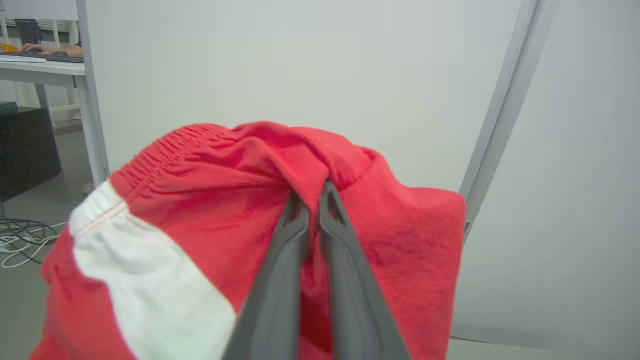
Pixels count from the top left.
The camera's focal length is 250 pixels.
Query: quick q: the spot at pixel [567, 28] farther from cam than the spot at pixel [102, 59]? (Y/N)
Result: N
Query: quick q: the spot at pixel [453, 177] farther from cam than the spot at pixel [462, 54]? (Y/N)
Result: Y
Query: The spot at pixel [589, 233] is how far from the camera? (Unit: metres) Reply in plain English.
Result: The depth of the spot at pixel [589, 233] is 0.614 metres.
Query: Depth to the spot at pixel [298, 69], please. (Unit: metres) Reply in plain English.
Result: The camera is separated from the spot at pixel [298, 69] by 0.553 metres.
Query: What's the distance to the spot at pixel [356, 59] from the camera position? (Unit: metres) Reply in plain English.
Result: Along the camera's viewing axis, the spot at pixel [356, 59] is 0.535 metres out.
Query: Measure the spot at pixel [589, 233] to the spot at pixel [298, 69], straight line. (Unit: metres) Reply in plain English.
Result: The direct distance between the spot at pixel [589, 233] and the spot at pixel [298, 69] works out to 0.862 metres.
Query: The spot at pixel [462, 54] to the spot at pixel [356, 59], how far? (Unit: metres) Reply in plain English.
Result: The actual distance between the spot at pixel [462, 54] and the spot at pixel [356, 59] is close to 0.224 metres.
